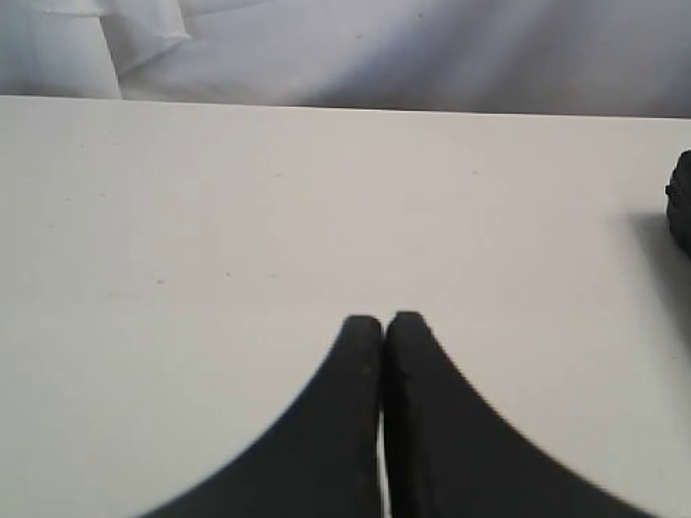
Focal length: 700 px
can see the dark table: no
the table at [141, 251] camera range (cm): 48
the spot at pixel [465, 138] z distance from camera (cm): 62
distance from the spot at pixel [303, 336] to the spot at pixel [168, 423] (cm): 9
